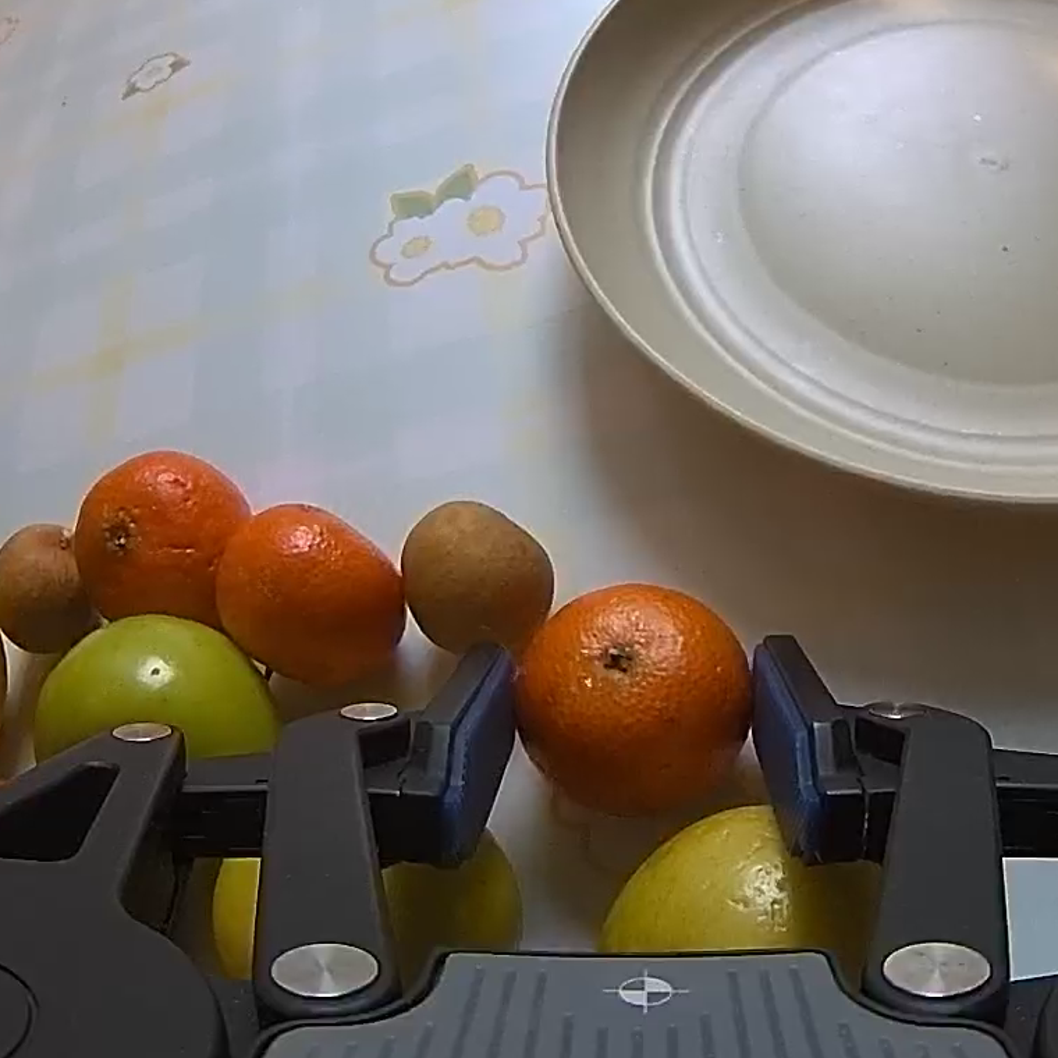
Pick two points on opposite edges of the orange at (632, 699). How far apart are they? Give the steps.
Physical size ~ 3.2 cm
Endpoints: (632, 583), (632, 816)
Size in the image = 816 - 583 = 233 px
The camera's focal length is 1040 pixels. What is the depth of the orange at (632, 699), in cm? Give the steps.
Depth = focal length * physical size / size in the image = 1040 * 3.2 / 233 = 14.3 cm
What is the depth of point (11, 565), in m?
0.194
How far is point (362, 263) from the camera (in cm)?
25.3
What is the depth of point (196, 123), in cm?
30.2
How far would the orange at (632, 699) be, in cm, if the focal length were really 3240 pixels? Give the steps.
Depth = focal length * physical size / size in the image = 3240 * 3.2 / 233 = 44.5 cm
